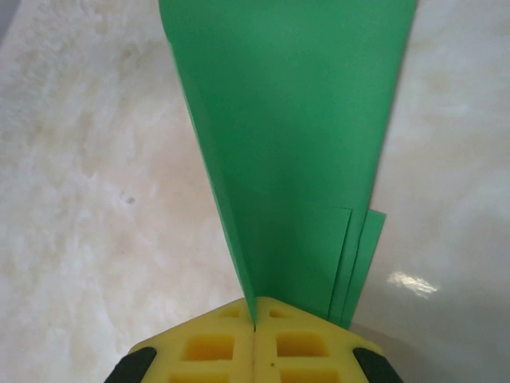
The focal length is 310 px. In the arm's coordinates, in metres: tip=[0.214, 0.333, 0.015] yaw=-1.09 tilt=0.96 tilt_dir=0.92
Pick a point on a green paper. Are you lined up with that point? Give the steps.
Green paper: pixel (288, 80)
Where the gripper would land if it went straight down: (270, 313)
Error right in the picture ≈ 0.014 m
Error up in the picture ≈ 0.081 m
Picture right, in the arm's axes = (cos(yaw), sin(yaw)) = (cos(-1.09), sin(-1.09)) = (0.462, -0.887)
Picture up, in the arm's axes = (-sin(yaw), cos(yaw)) = (0.887, 0.462)
Move = error right × picture right + error up × picture up = 0.014 × (0.462, -0.887) + 0.081 × (0.887, 0.462) = (0.078, 0.025) m
Target = tip + move = (0.214, 0.333) + (0.078, 0.025) = (0.292, 0.358) m
Distance to move = √(0.078² + 0.025²) = 0.082 m
Lined up (within 0.02 m)? 0.082 ≥ 0.02, so no
